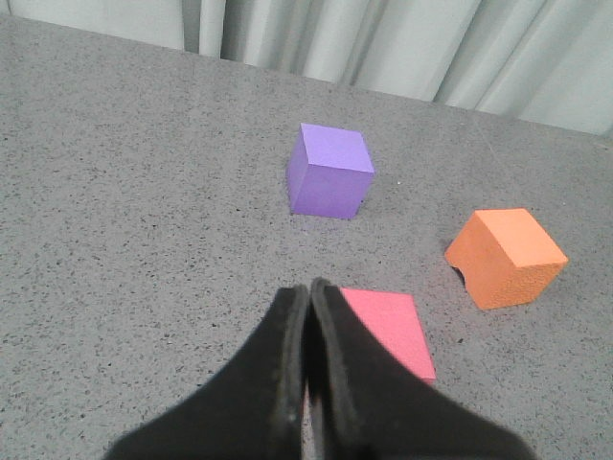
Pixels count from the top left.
Is the camera closer to the surface at (x=388, y=69) than to the surface at (x=114, y=404)?
Answer: No
Distance from camera to the surface at (x=152, y=155): does it exceed 20 cm?
Answer: Yes
Depth to the surface at (x=211, y=181), please. Roughly is fine.
Answer: About 44 cm from the camera.
i need the depth for the surface at (x=2, y=419)
Roughly is fine.
Answer: 26 cm from the camera.
Distance between the surface at (x=211, y=181) and the surface at (x=354, y=159) please
Roughly is fine.
Answer: About 13 cm apart.
How far off is the surface at (x=354, y=159) from whoever took this picture? Roughly is fine.
Answer: 42 cm from the camera.
What distance separates the surface at (x=201, y=35) from the camera? Roughly is fine.
Answer: I'd say 60 cm.
